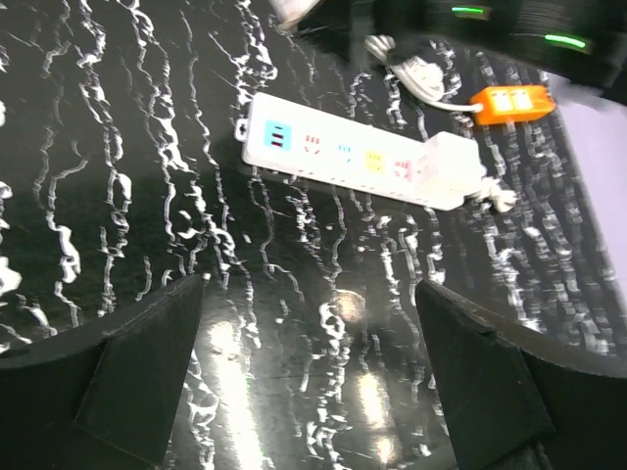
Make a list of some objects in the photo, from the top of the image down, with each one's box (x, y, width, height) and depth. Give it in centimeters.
- orange plastic box: [470, 85, 85, 40], 59.8 cm
- white cable: [469, 177, 47, 35], 57.1 cm

